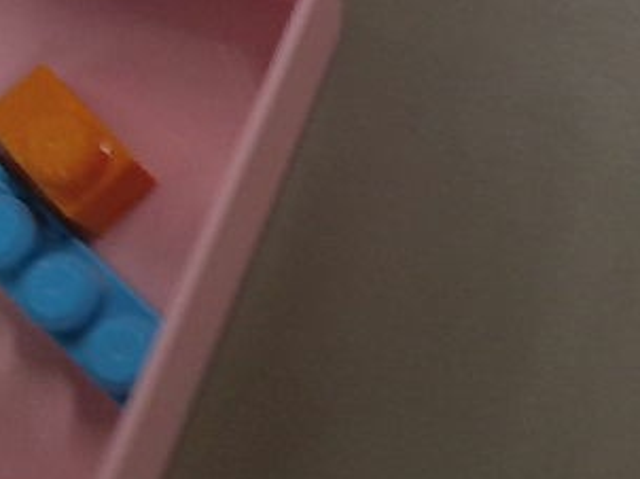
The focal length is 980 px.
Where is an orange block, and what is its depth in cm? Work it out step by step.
Position in the image: (70, 157)
Edge pixels: (9, 92), (121, 210)
Size in the image = √((121 − 9)² + (210 − 92)²) = 163 px
Physical size ≈ 6.1 cm
Depth = focal length × physical size / size in the image = 980 × 6.1 / 163 = 36.7 cm
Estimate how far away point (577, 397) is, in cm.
35.9
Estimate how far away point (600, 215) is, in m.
0.376
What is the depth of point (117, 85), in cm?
39.4
